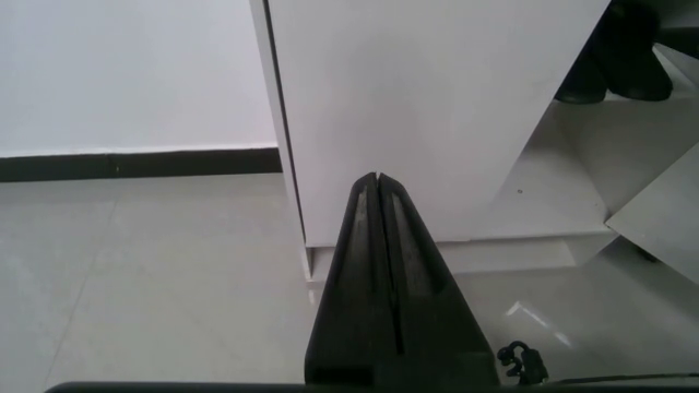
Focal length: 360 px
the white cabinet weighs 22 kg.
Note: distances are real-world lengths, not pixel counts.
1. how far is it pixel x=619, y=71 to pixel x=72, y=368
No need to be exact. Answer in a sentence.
The segment joining pixel x=619, y=71 and pixel x=72, y=368 has a length of 74 cm.
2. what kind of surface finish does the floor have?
smooth and shiny
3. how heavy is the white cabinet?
22 kg
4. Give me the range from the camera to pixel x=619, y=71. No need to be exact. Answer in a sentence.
In this image, the depth of pixel x=619, y=71 is roughly 35 cm.
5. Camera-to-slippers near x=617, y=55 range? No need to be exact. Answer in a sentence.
The picture puts the slippers near x=617, y=55 at a depth of 37 cm.
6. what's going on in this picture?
a black gripper is pointing toward a white cabinet that has dark footwear on an open shelf at the right.
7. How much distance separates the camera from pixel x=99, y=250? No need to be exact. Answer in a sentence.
In camera coordinates, pixel x=99, y=250 has a depth of 57 cm.
